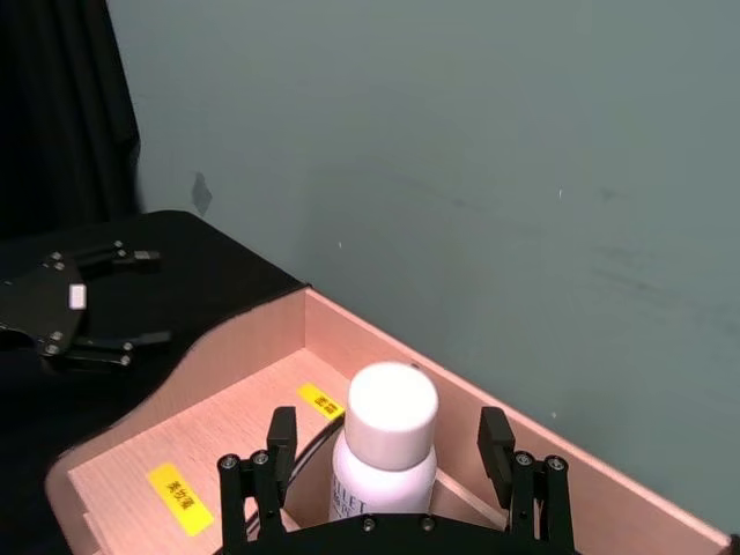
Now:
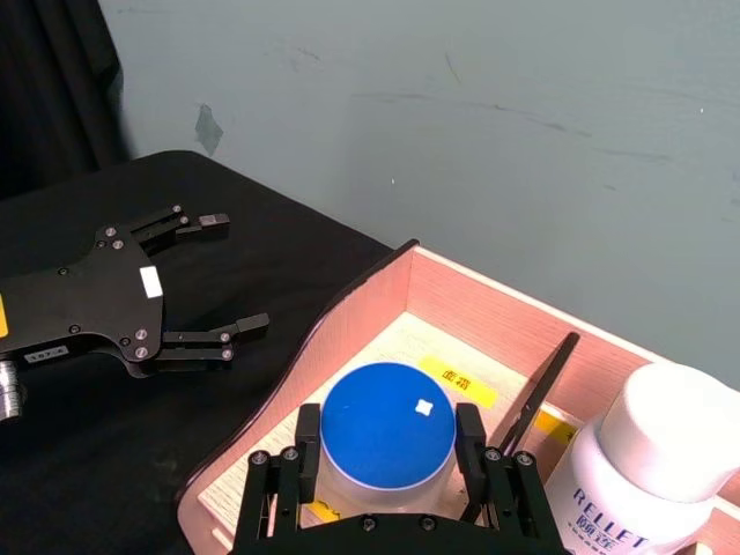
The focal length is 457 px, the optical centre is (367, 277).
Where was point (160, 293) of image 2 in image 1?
[82, 306]
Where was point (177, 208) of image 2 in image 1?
[118, 243]
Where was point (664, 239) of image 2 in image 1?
[547, 304]
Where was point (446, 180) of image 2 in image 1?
[380, 245]
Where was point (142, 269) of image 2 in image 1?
[72, 286]
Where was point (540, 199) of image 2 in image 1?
[451, 264]
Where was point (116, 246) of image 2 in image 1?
[57, 267]
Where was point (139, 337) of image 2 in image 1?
[54, 337]
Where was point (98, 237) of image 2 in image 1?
[45, 259]
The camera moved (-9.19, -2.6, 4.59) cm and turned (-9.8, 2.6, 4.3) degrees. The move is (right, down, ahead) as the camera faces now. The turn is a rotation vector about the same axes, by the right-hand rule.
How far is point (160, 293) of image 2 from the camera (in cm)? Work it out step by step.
Match in image 1: (82, 306)
Lens distortion: small
With the camera's turn undone = (82, 306) rotated by (9.8, -2.6, -4.3) degrees = (53, 250)
Shift in x = 53 − 160 = -107 px
Pixels from centre = 53 − 367 = -314 px
Depth = (focal length × move right − pixels from centre × move ahead) / shift = (457 × (-9.19) − (-314) × 4.59) / (-107) = (-4199.83 − (-1441.26)) / (-107) = -2758.57 / (-107) = 25.8 cm
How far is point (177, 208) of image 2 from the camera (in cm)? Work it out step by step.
Match in image 1: (118, 243)
Lens distortion: small
With the camera's turn undone = (118, 243) rotated by (9.8, -2.6, -4.3) degrees = (79, 181)
Shift in x = 79 − 177 = -98 px
Pixels from centre = 79 − 367 = -288 px
Depth = (focal length × move right − pixels from centre × move ahead) / shift = (457 × (-9.19) − (-288) × 4.59) / (-98) = (-4199.83 − (-1321.92)) / (-98) = -2877.91 / (-98) = 29.4 cm
